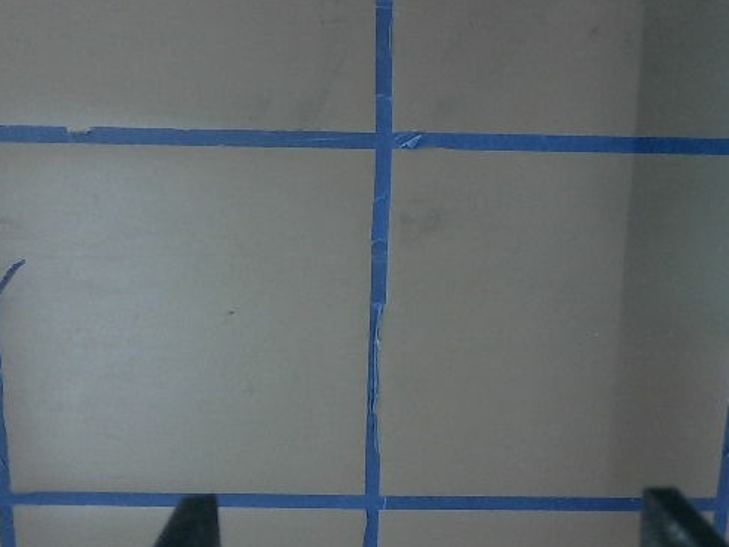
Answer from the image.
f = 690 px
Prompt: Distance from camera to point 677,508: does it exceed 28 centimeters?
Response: No.

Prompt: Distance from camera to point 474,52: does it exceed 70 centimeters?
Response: No.

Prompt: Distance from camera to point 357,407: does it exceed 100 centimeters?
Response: No.

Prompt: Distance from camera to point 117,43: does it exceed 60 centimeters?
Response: No.

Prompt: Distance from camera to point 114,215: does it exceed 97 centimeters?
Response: No.

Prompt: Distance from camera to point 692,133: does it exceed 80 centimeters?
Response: No.

